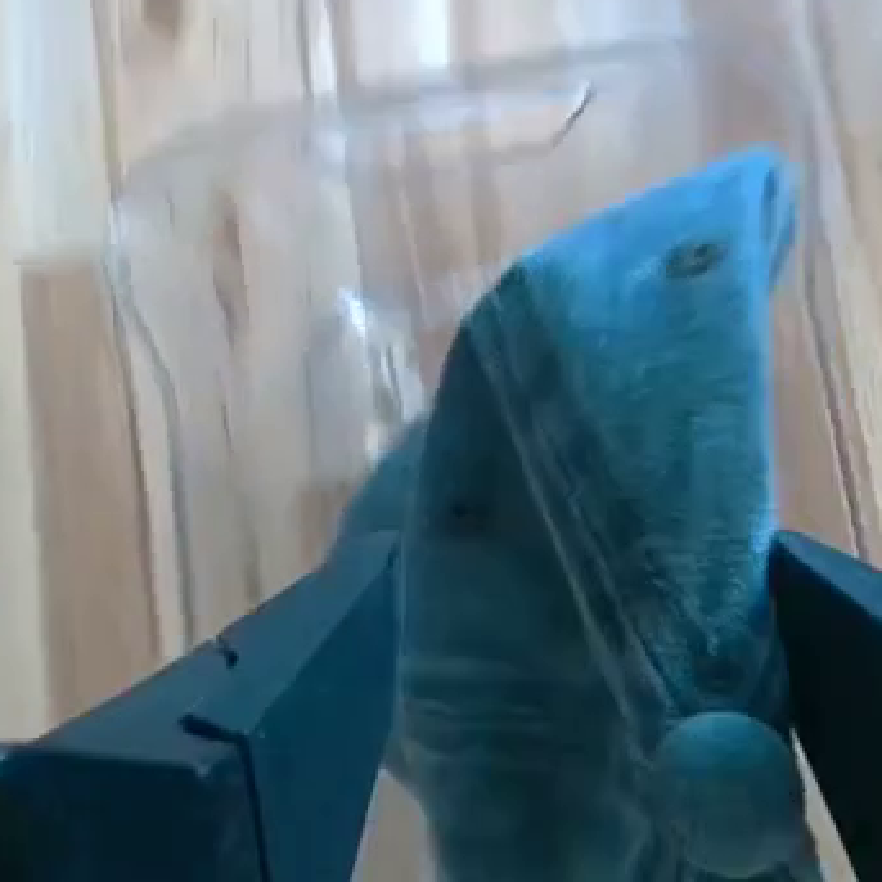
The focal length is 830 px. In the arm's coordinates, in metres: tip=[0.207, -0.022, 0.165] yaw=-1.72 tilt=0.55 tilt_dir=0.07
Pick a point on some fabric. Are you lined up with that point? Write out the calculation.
Fabric: pixel (631, 523)
Where the gripper would land: (591, 563)
Gap right in the image ≈ 0.005 m
Gap up in the image ≈ 0.005 m
Image right, in the arm's axes = (cos(yaw), sin(yaw)) = (cos(-1.72), sin(-1.72)) = (-0.149, -0.989)
Image up, in the arm's axes = (-sin(yaw), cos(yaw)) = (0.989, -0.149)
Move = gap right * image right + gap up * image up = 0.005 * (-0.149, -0.989) + 0.005 * (0.989, -0.149) = (0.004, -0.006) m
Goal = tip + move = (0.207, -0.022) + (0.004, -0.006) = (0.211, -0.028) m
Length of the move = sqrt(0.004^2 + (-0.006)^2) = 0.007 m
Lined up (within 0.02 m)? 0.007 < 0.02, so yes
